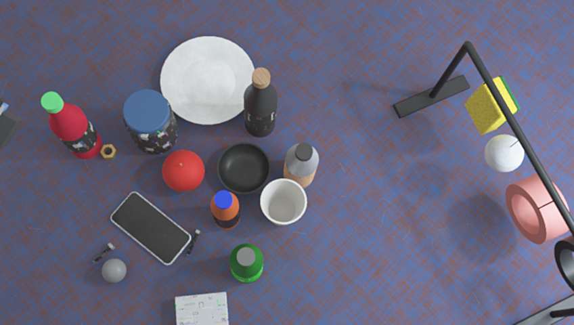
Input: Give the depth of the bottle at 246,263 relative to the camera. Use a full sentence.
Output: Seen from the camera, the bottle at 246,263 lies at a depth of 1.08 m.
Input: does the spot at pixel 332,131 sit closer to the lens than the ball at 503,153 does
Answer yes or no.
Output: No
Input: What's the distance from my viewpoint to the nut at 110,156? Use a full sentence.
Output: Looking through the camera, the nut at 110,156 is about 1.26 m away.
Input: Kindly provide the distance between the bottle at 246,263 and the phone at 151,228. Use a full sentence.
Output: A straight line from the bottle at 246,263 to the phone at 151,228 would be 0.24 m long.
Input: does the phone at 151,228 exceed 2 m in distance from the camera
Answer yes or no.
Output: No
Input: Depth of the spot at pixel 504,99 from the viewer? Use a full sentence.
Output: Looking through the camera, the spot at pixel 504,99 is about 1.10 m away.
